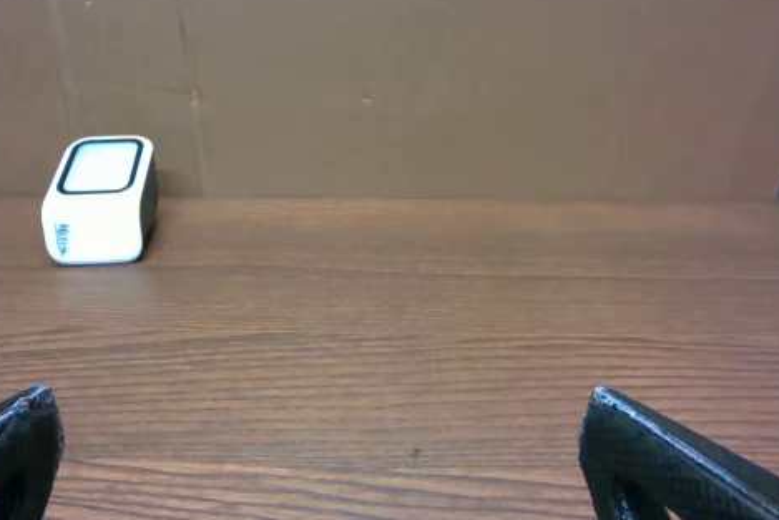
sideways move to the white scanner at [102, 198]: 20.0 cm left
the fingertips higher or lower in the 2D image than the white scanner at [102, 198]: lower
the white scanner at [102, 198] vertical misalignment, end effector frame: 11.7 cm down
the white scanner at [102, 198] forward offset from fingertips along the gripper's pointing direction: 38.4 cm
